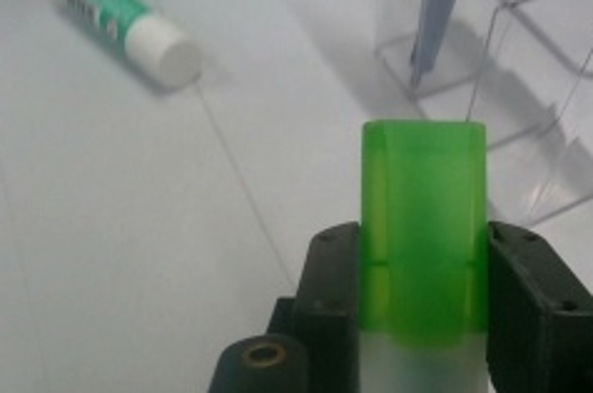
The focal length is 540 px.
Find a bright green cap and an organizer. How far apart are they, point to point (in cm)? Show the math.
Bright green cap: pixel (422, 155), depth ≈ 9.4 cm
Organizer: pixel (499, 48), depth ≈ 18.0 cm
Difference across the image ≈ 5.9 cm
Depth difference = 18.0 - 9.4 = 8.6 cm
Total distance = √(difference across the image² + depth difference²) = √(5.9² + 8.6²) = 10.4 cm
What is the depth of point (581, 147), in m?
0.187
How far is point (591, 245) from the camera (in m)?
0.225
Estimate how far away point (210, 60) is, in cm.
27.2
